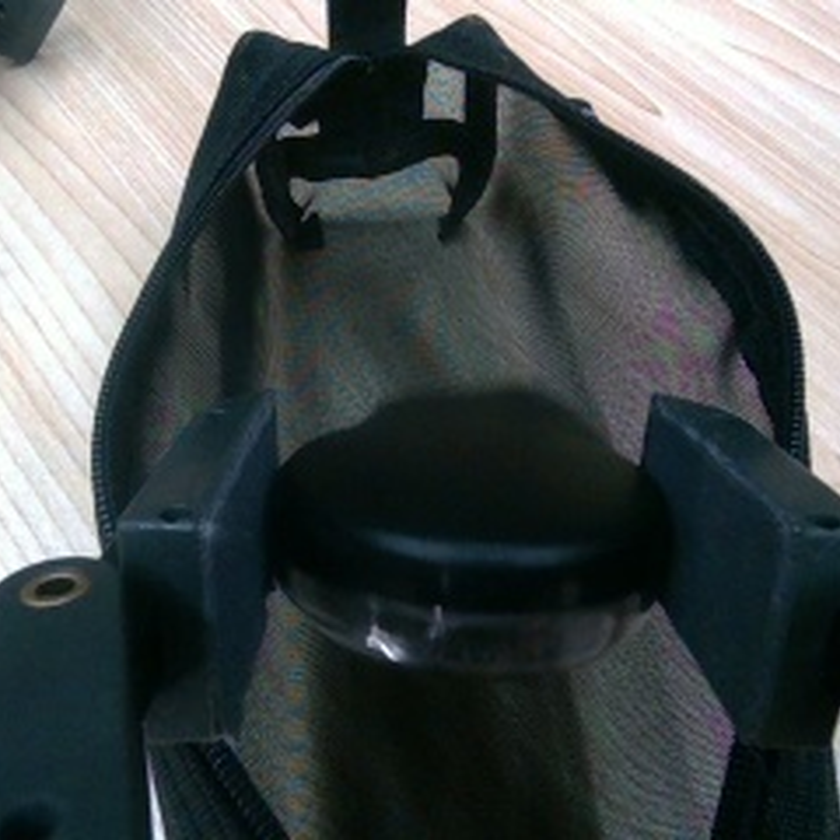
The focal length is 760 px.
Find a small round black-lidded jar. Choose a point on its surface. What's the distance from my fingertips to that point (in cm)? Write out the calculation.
Where the fingertips would meet: pixel (443, 463), depth ≈ 11.2 cm
Small round black-lidded jar: pixel (467, 516), depth ≈ 9.0 cm
Ahead = object depth - fingertip depth = 9.0 - 11.2 = -2.2 cm
Right of the fingertips ≈ 0.1 cm
Down from the fingertips ≈ 0.5 cm
Distance = sqrt(ahead^2 + right^2 + down^2) = sqrt((-2.2)^2 + 0.1^2 + 0.5^2) = 2.3 cm
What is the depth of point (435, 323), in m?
0.200
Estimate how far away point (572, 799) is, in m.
0.142
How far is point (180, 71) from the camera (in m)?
0.247
